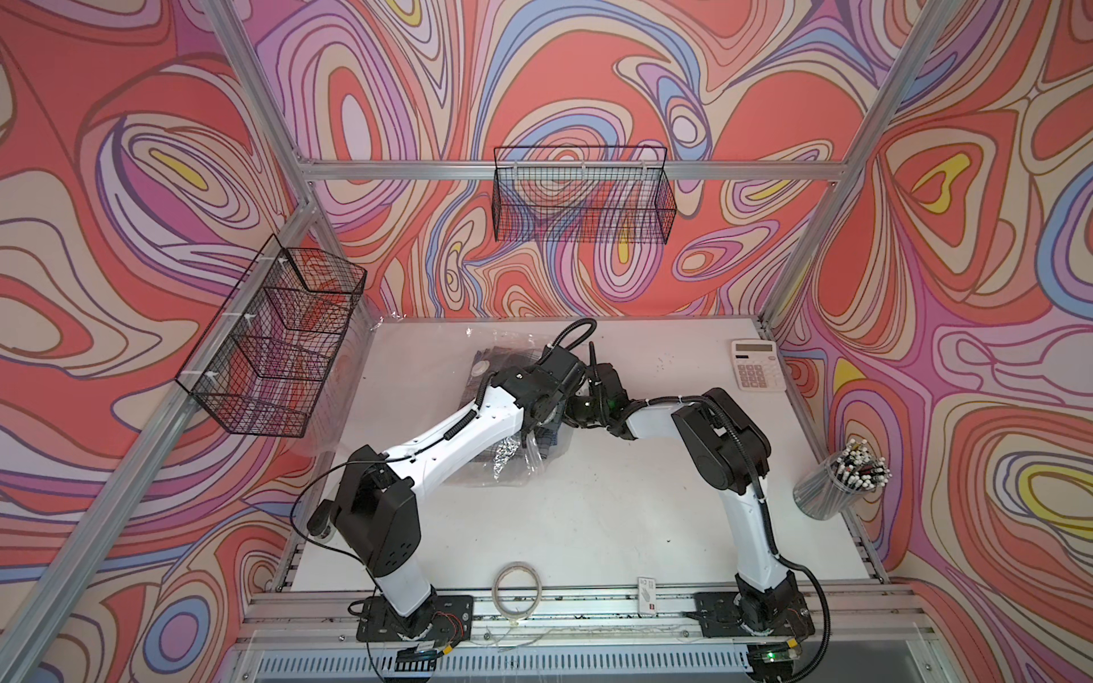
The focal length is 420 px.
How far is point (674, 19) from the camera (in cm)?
74.0
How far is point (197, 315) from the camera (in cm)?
65.8
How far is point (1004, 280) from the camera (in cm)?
60.8
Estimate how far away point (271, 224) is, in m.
0.845
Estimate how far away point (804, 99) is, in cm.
81.7
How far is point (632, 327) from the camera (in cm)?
122.4
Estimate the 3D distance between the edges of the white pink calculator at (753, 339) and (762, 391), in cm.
15.1
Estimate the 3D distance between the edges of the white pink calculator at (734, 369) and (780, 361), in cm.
12.5
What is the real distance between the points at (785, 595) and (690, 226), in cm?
79.8
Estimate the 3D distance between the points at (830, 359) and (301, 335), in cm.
123.4
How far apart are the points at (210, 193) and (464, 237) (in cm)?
50.8
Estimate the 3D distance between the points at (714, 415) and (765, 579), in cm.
25.8
